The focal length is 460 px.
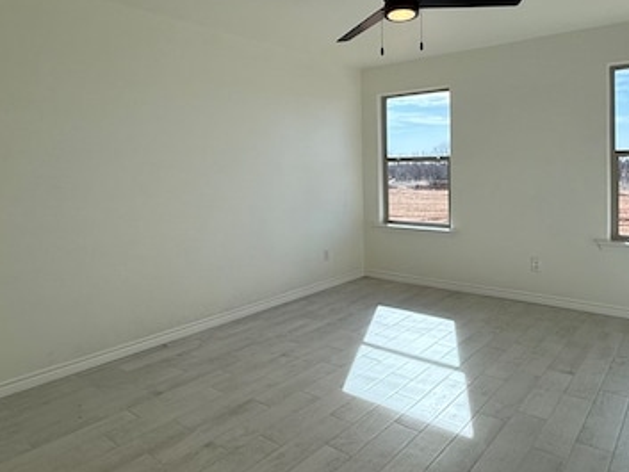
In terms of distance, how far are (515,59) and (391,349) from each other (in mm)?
2927

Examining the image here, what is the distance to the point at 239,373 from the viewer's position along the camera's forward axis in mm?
3206

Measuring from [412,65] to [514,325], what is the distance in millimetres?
2897

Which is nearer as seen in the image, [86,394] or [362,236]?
[86,394]

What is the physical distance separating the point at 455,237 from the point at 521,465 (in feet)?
9.66

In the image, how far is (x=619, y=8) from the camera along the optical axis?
312 cm

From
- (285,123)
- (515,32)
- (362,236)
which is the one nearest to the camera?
(515,32)

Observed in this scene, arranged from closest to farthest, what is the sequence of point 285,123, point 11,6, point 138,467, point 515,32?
1. point 138,467
2. point 11,6
3. point 515,32
4. point 285,123

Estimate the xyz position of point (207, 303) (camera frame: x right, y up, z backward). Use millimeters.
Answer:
(-872, -528, -4099)

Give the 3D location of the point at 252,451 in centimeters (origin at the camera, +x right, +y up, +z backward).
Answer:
(-27, -99, -236)

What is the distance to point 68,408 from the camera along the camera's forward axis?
2897 millimetres

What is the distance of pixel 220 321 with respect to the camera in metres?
4.17

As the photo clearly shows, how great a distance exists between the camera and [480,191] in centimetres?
454

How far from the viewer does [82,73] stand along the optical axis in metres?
3.20

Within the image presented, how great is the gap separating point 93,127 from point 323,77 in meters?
2.47

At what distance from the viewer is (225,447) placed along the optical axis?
2.40 metres

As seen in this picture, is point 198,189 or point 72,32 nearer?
point 72,32

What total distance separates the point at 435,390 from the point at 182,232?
2.29m

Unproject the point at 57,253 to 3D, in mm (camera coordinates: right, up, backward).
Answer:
(-1667, -79, -3249)

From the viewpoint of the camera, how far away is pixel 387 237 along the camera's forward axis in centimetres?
539

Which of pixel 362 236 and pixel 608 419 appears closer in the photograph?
pixel 608 419

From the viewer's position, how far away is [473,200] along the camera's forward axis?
4.60 metres

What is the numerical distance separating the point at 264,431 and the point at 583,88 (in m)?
3.68
